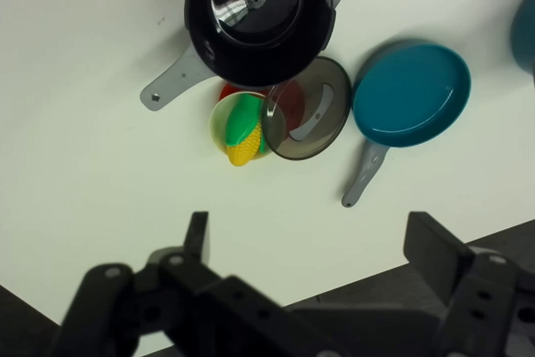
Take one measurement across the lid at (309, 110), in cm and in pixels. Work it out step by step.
Physical size ≈ 11.2 cm
Edges: (266, 140), (350, 83)
Size in pixels = √((350 − 266)² + (140 − 83)²) = 102 px
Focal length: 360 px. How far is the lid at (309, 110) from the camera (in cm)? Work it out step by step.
Depth = focal length × physical size ÷ size in pixels = 360 × 11.2 ÷ 102 = 39.5 cm
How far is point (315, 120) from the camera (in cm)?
38.0
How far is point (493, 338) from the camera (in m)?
0.076
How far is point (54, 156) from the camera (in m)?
0.463
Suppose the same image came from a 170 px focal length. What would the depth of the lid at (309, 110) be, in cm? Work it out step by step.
Depth = focal length × physical size ÷ size in pixels = 170 × 11.2 ÷ 102 = 18.7 cm
